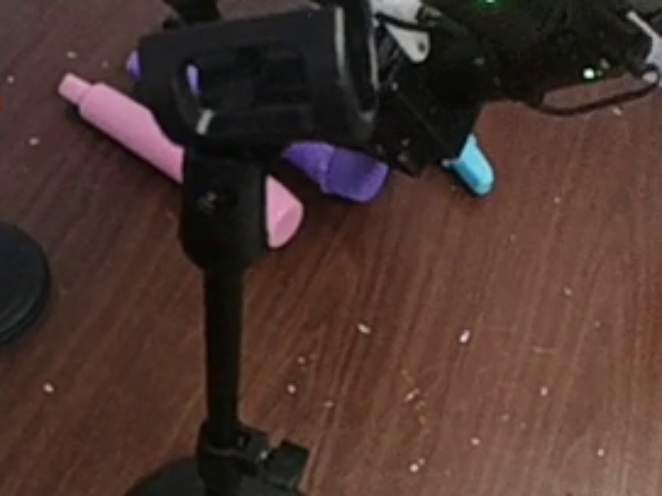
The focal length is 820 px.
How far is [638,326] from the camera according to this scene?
1.872ft

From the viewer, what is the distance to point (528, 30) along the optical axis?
374 millimetres

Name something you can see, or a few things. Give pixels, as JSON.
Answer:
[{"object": "empty stand", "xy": [225, 345]}]

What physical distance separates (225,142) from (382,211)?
428 mm

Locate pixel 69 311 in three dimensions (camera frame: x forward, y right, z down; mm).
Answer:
(521, -171, 41)

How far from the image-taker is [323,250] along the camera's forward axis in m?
0.578

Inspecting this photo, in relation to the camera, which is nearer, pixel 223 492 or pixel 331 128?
pixel 331 128

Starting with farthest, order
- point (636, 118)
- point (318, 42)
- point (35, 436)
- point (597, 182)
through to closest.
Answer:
1. point (636, 118)
2. point (597, 182)
3. point (35, 436)
4. point (318, 42)

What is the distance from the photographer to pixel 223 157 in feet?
0.640

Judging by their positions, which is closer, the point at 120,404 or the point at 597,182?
the point at 120,404

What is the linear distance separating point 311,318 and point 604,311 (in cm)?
21.5

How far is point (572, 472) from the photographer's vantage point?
492 millimetres

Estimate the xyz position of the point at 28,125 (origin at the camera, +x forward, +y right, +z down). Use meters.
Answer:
(0.627, -0.240, -0.102)

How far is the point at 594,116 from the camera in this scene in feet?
2.345

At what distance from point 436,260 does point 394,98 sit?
0.545 ft

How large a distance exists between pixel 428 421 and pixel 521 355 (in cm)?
8.6

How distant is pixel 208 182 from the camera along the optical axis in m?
0.203

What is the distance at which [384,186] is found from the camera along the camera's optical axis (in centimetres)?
62.3
